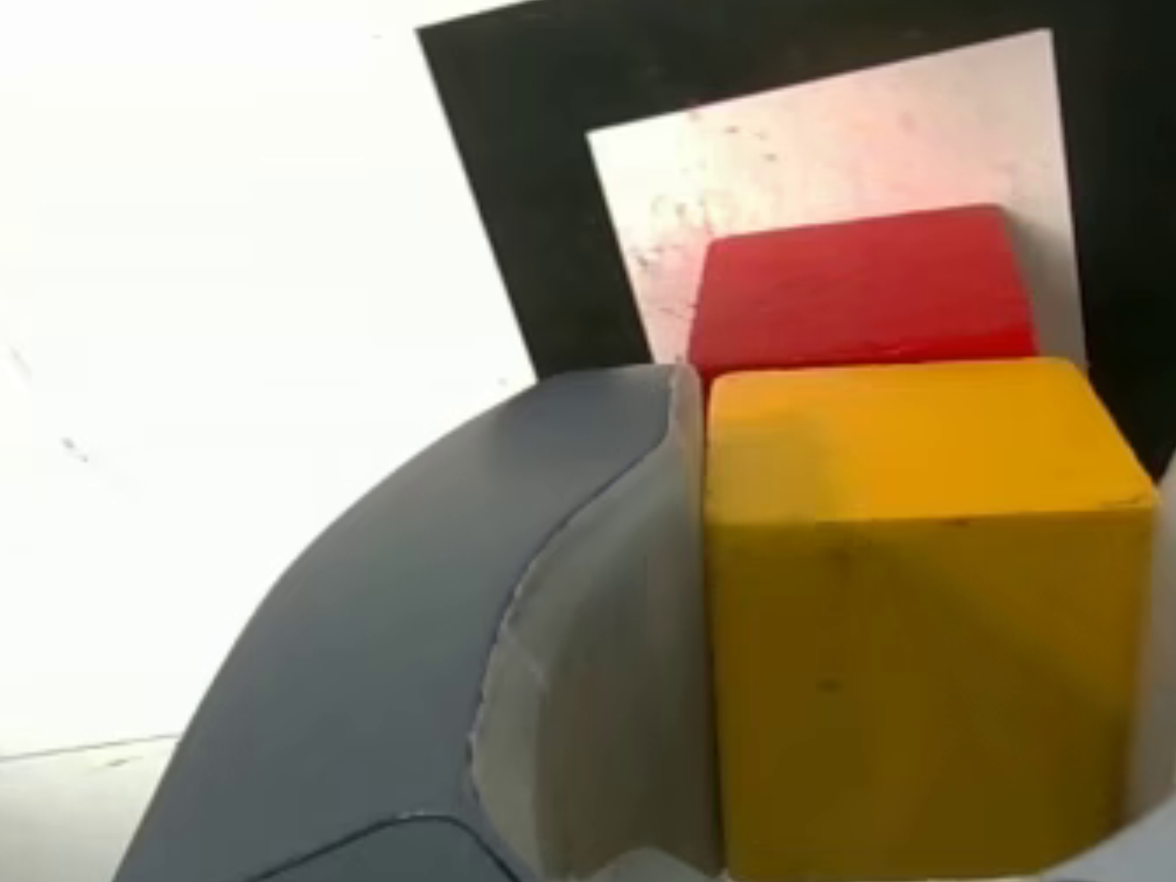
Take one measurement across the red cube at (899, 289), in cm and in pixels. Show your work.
True span ≈ 4.1 cm
Edges: (693, 306), (1028, 279)
Apparent span = √((1028 − 693)² + (306 − 279)²) = 336 px
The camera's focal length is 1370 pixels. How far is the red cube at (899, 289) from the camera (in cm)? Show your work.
Distance = focal length × true span ÷ apparent span = 1370 × 4.1 ÷ 336 = 16.7 cm
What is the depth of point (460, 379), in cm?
20.6
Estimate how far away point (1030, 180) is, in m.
0.183
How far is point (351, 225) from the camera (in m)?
0.194
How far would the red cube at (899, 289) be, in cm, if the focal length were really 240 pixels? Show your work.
Distance = focal length × true span ÷ apparent span = 240 × 4.1 ÷ 336 = 2.9 cm
